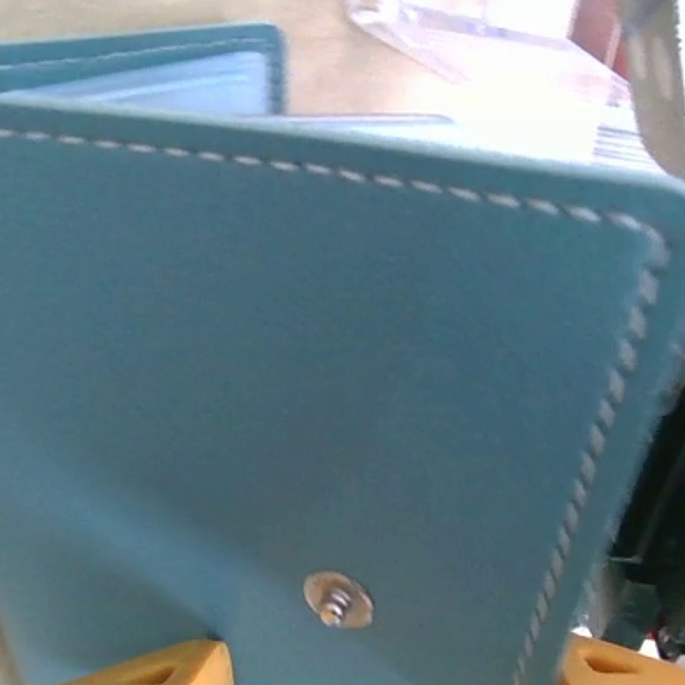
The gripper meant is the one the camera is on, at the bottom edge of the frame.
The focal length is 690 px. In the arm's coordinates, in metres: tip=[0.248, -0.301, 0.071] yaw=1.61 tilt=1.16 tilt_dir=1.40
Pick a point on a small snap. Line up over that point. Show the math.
Small snap: at (338, 599)
Spot straight below the gripper: (372, 663)
Error right in the picture ≈ -0.005 m
Error up in the picture ≈ 0.018 m
Picture right, in the arm's axes = (cos(yaw), sin(yaw)) = (cos(1.61), sin(1.61)) = (-0.039, 0.999)
Picture up, in the arm's axes = (-sin(yaw), cos(yaw)) = (-0.999, -0.039)
Move = error right × picture right + error up × picture up = -0.005 × (-0.039, 0.999) + 0.018 × (-0.999, -0.039) = (-0.018, -0.006) m
Goal = tip + move = (0.248, -0.301) + (-0.018, -0.006) = (0.230, -0.307) m
Distance to move = √((-0.018)² + (-0.006)²) = 0.019 m
Lined up to begin with (within 0.02 m)? 0.019 < 0.02, so yes
